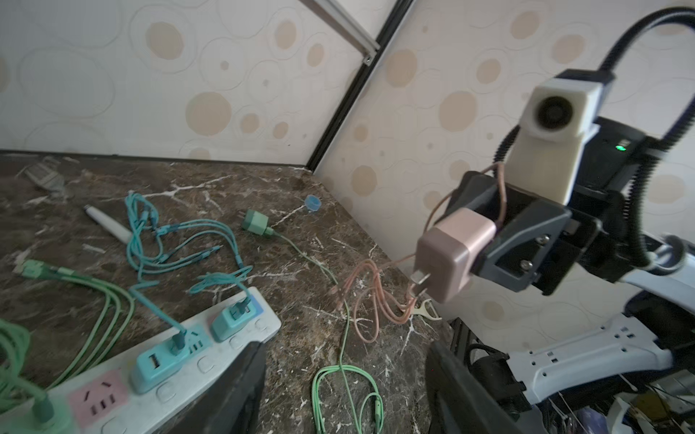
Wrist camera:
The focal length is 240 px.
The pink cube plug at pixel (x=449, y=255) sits 13.2 cm from the camera.
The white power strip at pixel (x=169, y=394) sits 25.1 cm from the camera.
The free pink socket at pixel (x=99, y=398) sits 22.3 cm from the camera.
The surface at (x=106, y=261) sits 33.0 cm from the camera.
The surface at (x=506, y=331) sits 70.8 cm from the camera.
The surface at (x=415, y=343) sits 56.8 cm from the camera.
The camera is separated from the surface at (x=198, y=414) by 6.1 cm.
